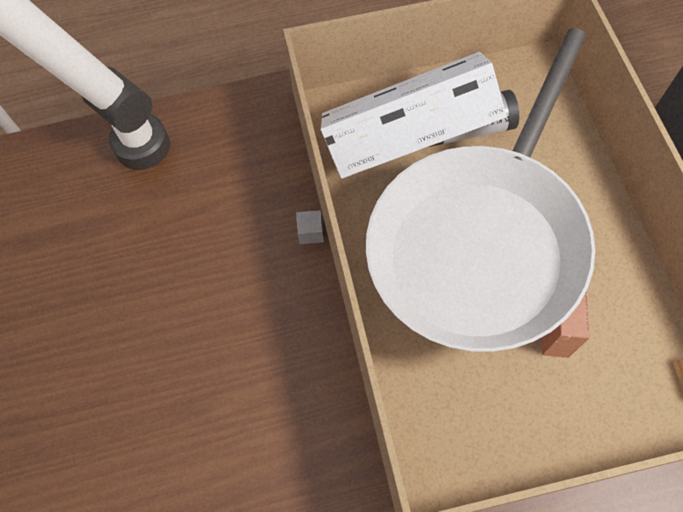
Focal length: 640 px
the block at pixel (310, 227) distance to camera (cm): 79.7
the box at pixel (413, 114) distance to camera (cm): 75.2
the pan at pixel (485, 238) distance to camera (cm): 72.9
the point at (443, 148) distance to camera (cm): 87.3
the point at (226, 3) distance to camera (cm): 191.5
